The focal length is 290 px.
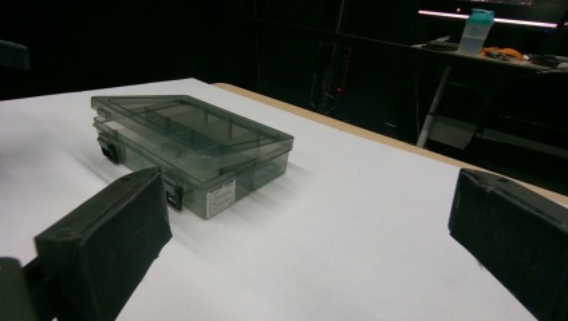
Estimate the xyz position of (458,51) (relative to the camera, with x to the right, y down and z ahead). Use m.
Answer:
(0.691, -0.428, 1.141)

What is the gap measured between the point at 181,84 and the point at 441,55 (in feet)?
3.001

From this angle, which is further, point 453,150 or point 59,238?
point 453,150

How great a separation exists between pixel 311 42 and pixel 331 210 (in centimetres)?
158.0

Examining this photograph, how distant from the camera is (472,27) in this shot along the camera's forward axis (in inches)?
42.84

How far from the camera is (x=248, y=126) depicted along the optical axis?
1.204 feet

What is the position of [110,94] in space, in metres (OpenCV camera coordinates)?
(-0.318, -0.120, 0.531)

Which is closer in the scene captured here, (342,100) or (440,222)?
(440,222)

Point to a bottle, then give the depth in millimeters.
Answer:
(480, 31), 1081 millimeters

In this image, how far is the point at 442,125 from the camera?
155.8 cm

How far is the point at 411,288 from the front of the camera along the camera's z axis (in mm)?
220

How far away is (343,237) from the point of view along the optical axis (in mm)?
262

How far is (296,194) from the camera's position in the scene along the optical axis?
314 millimetres

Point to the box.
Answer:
[190,143]

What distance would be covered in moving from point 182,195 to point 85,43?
0.888 metres

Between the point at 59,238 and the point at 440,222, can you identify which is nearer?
the point at 59,238

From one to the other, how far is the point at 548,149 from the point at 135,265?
158.6cm

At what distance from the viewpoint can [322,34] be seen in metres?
1.314

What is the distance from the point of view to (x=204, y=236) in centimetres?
24.5
